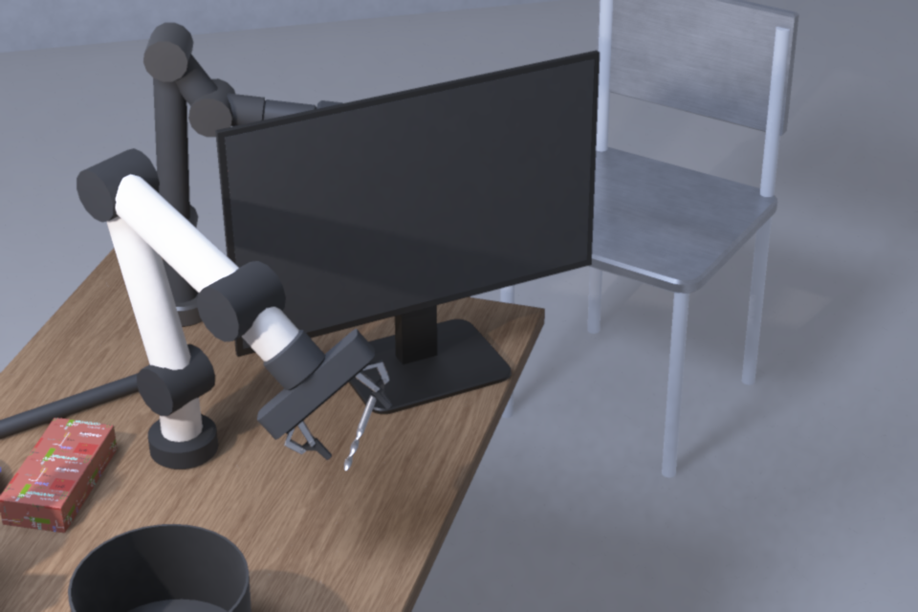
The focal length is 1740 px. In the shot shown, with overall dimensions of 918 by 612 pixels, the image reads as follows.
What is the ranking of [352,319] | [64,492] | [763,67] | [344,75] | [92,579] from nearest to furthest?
[92,579], [64,492], [352,319], [763,67], [344,75]

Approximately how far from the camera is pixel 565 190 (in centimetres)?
244.3

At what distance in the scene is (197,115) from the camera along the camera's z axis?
7.878 ft

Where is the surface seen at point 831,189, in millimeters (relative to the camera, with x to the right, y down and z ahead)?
(959, -299, 4478)

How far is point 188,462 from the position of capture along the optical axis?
90.01 inches

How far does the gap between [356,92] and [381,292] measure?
2675 millimetres

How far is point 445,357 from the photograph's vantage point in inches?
98.31

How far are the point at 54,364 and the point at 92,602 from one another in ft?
1.93

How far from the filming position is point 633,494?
134.92 inches

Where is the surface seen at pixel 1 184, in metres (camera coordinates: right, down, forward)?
(-1.193, -0.318, 4.535)

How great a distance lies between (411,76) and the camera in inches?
199.76

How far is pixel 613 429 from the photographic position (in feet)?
11.84

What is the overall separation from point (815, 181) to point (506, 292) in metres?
1.36

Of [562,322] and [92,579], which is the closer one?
[92,579]

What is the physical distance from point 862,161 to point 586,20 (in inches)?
45.79

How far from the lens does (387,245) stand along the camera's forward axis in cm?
235.4

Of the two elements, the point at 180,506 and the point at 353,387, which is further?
the point at 353,387
